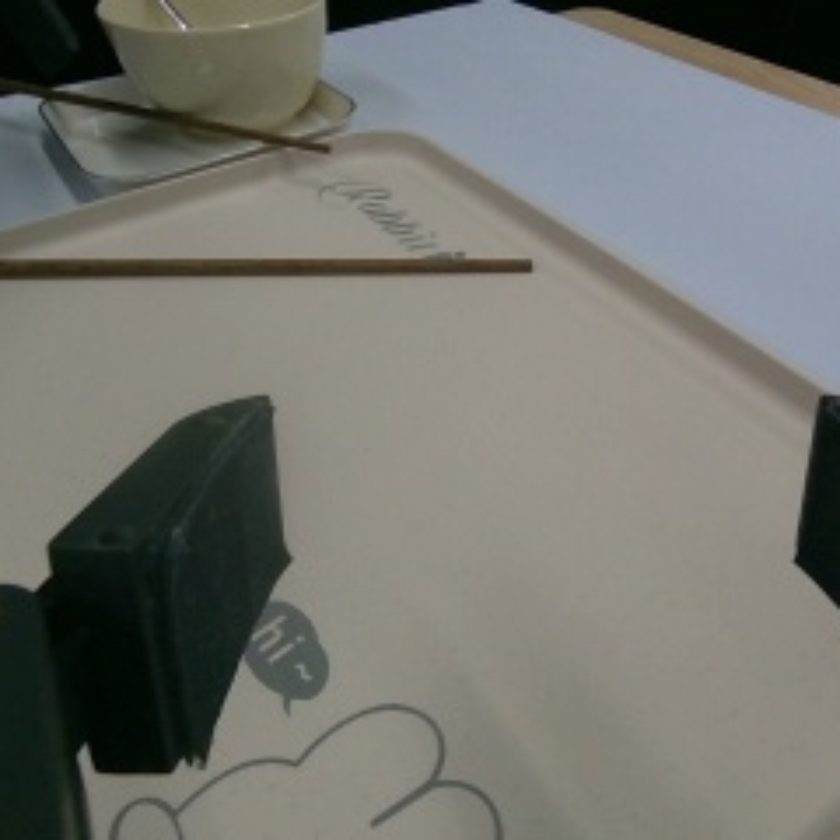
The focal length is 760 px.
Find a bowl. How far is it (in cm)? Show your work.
Position in the image: (229, 71)
Edges: (120, 64), (320, 64)
Size in pixels = 320 − 120 = 200 px
Actual size ≈ 10.3 cm
Distance = focal length × actual size / size in pixels = 760 × 10.3 / 200 = 39.1 cm
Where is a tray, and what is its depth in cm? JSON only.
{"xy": [586, 666], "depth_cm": 18.8}
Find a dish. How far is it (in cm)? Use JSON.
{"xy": [127, 148], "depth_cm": 42.9}
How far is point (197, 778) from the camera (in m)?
0.170
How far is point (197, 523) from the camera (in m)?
0.074
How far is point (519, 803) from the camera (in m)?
0.164
